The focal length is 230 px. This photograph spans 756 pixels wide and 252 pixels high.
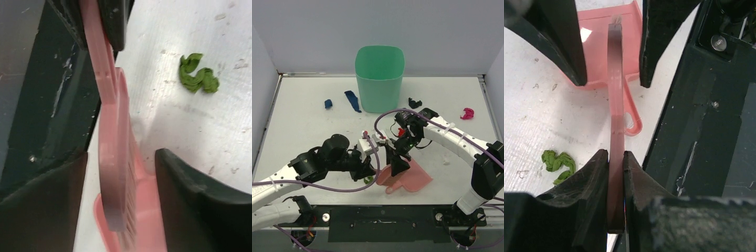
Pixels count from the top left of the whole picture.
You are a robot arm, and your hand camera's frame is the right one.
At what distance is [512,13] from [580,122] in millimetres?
217

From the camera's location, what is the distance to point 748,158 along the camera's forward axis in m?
0.379

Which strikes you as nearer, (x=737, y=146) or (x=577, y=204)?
(x=577, y=204)

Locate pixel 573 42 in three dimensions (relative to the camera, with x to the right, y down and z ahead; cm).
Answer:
(-3.7, -5.5, 14.7)

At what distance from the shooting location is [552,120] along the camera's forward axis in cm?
30.5

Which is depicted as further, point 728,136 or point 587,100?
point 728,136

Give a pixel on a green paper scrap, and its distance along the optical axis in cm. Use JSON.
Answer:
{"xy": [558, 161], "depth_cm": 28.7}

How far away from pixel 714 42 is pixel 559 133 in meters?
0.296

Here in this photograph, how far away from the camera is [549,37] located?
123 mm

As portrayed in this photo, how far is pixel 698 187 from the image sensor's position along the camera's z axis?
34.8 centimetres

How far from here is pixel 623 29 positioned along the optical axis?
0.351m

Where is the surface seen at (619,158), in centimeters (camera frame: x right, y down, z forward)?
(-0.6, 1.8, 12.7)

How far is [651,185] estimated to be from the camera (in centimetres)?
8.8

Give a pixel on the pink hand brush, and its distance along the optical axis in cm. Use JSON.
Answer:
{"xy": [614, 94], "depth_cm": 14.8}

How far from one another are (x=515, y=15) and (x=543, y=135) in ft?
0.704

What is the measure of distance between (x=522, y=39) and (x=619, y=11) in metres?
0.151

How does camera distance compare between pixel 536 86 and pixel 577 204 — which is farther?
pixel 536 86

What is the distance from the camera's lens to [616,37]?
149mm

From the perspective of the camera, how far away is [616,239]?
0.309 metres
